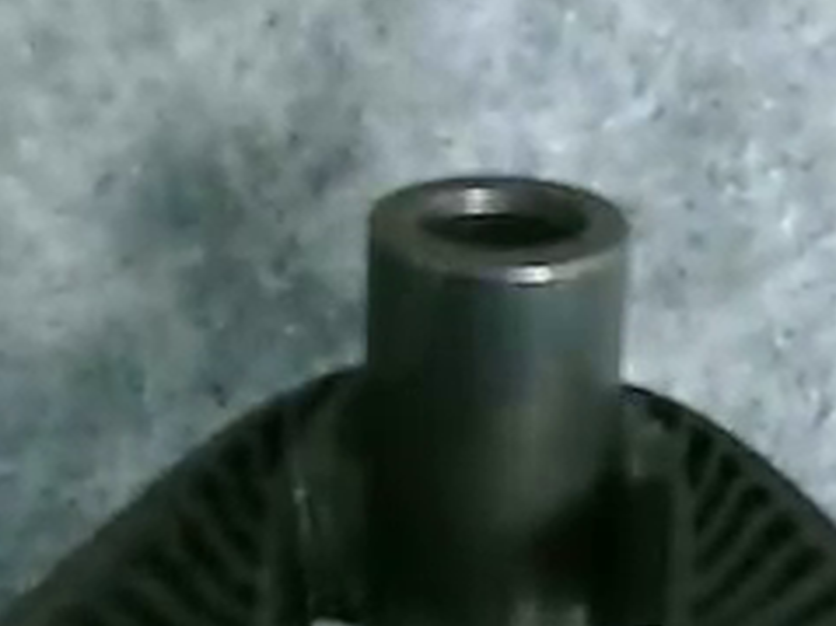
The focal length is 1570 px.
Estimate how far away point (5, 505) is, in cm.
13.8
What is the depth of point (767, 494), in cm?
11.0
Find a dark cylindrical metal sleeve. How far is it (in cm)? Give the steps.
Position in the image: (501, 274)
Opposite edges: (353, 441), (619, 450)
Size in the image = √((619 - 353)² + (450 - 441)²) = 266 px
True size ≈ 1.9 cm
Distance = focal length · true size / size in the image = 1570 · 1.9 / 266 = 11.2 cm
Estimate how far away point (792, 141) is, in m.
0.151
